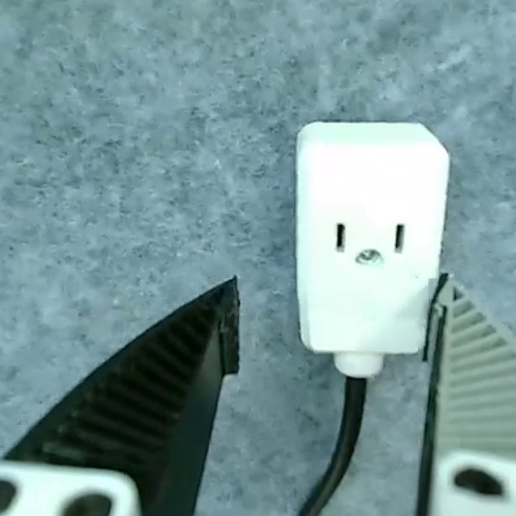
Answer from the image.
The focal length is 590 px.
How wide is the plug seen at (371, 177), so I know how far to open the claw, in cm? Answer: Just about 2.8 cm.
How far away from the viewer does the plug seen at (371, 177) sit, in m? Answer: The depth is 0.111 m.
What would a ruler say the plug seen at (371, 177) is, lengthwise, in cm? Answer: About 5.7 cm, I think.
